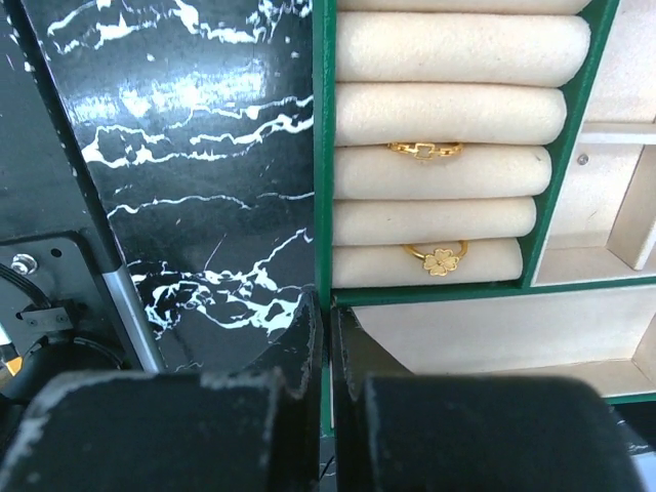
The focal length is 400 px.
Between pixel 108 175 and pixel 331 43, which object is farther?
pixel 108 175

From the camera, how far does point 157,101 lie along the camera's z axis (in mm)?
224

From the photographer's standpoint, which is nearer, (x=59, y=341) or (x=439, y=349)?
(x=439, y=349)

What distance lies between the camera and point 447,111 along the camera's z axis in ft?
0.344

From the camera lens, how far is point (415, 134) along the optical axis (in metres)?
0.107

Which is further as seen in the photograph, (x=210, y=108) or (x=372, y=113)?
(x=210, y=108)

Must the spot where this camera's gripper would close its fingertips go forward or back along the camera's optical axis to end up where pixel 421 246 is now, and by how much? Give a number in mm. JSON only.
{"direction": "back", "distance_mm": 21}

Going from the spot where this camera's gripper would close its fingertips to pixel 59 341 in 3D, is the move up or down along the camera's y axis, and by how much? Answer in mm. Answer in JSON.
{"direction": "down", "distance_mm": 40}

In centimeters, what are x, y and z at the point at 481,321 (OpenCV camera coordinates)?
(5.9, 2.8, 15.8)

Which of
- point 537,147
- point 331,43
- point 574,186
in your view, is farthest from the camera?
point 574,186

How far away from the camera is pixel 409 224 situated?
0.394ft

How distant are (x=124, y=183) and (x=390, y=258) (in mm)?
189

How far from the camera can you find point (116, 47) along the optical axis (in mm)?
210

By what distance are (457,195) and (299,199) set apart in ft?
0.501

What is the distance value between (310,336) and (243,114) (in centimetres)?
17.1

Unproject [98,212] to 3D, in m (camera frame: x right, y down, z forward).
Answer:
(-0.145, -0.023, 0.248)

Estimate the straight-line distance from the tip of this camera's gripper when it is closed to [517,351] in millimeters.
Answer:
86

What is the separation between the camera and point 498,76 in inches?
4.10

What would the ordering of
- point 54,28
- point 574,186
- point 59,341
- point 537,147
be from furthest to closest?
point 59,341
point 54,28
point 574,186
point 537,147

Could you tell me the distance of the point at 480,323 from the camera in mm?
159

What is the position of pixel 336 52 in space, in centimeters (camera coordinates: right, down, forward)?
(0.1, -4.7, 9.6)

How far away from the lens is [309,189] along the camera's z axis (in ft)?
0.837

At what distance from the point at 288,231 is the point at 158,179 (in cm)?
8.6

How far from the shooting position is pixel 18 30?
20.3cm

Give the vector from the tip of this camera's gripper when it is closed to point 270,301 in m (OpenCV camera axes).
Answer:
(-0.043, 0.018, 0.139)

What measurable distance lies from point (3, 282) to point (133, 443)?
0.957ft

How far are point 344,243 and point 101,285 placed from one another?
0.696 feet
